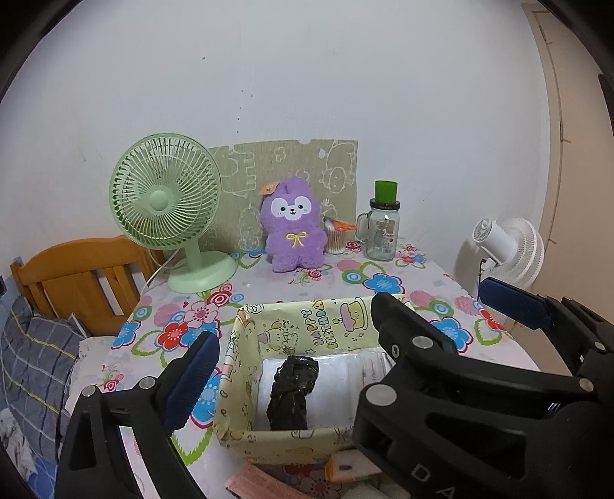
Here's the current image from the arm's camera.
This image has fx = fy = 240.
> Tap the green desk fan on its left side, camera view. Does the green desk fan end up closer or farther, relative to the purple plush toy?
closer
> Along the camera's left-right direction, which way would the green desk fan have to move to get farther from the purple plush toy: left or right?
left
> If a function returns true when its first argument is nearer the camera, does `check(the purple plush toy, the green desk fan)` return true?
no
